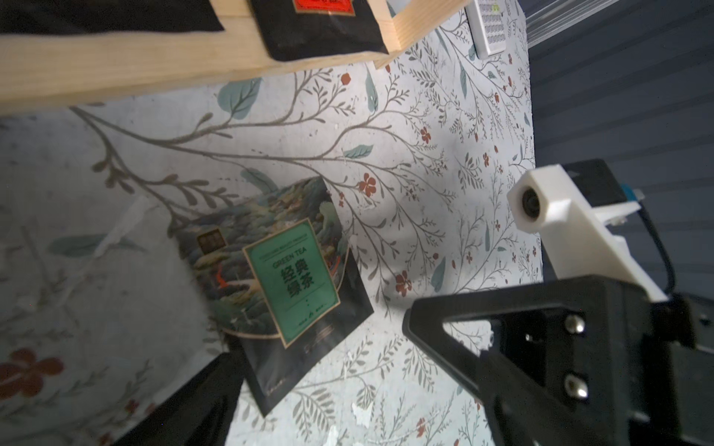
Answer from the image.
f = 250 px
Question: Depth estimate for the green label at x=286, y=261, please. In cm, please. Reply in plain English.
Answer: The camera sees the green label at a depth of 12.9 centimetres.

Question: Left or right of the claw is the green label? Reply in plain English.
Answer: For alignment with the green label, the direction of travel is left.

